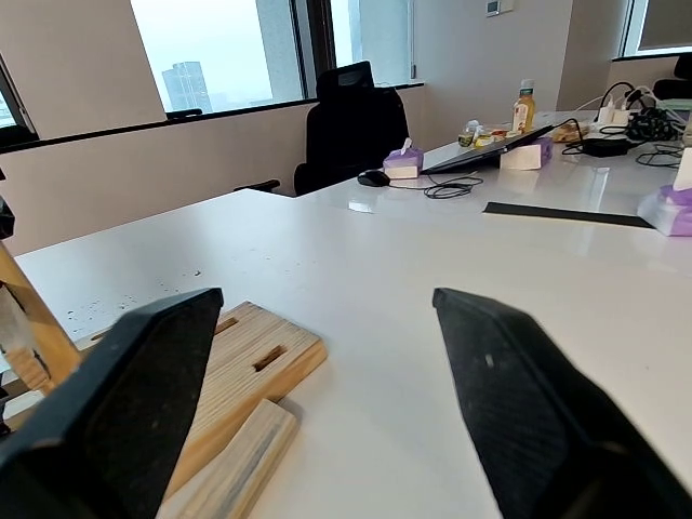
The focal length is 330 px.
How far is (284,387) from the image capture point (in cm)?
29.5

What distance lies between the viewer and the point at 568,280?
15.91 inches

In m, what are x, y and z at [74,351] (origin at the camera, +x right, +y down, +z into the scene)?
(-0.213, 0.059, 0.267)

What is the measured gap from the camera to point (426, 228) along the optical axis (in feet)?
1.967

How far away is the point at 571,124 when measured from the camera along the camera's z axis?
1.001 meters

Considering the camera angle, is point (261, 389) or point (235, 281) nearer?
point (261, 389)

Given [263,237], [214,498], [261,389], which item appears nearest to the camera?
[214,498]

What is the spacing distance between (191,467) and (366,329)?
207 mm

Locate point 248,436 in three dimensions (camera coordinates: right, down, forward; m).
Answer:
(-0.066, 0.118, 0.247)

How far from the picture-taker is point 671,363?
0.915ft

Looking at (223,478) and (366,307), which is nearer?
(223,478)

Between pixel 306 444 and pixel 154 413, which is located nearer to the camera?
pixel 154 413

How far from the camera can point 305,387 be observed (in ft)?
1.009

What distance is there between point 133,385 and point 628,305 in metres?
0.455

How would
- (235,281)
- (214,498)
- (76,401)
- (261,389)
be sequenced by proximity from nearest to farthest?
(76,401)
(214,498)
(261,389)
(235,281)

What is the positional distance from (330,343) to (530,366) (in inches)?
12.02

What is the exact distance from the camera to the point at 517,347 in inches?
2.54

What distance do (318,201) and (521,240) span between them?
1.572 feet

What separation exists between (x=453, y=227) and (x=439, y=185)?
0.879 feet

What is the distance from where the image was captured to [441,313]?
10.0cm

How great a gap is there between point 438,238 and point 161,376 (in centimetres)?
53.7

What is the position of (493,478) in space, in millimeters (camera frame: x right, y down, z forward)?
(35, 44, 73)

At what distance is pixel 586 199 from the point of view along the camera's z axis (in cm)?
62.0
